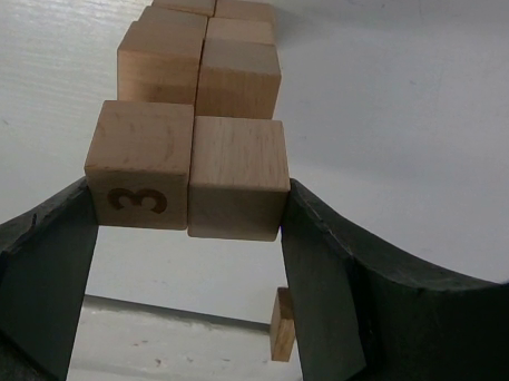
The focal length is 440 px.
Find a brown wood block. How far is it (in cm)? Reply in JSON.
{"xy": [283, 320], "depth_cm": 33.6}
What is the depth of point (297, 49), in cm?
24.5
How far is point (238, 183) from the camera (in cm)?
12.8
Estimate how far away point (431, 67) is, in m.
0.246
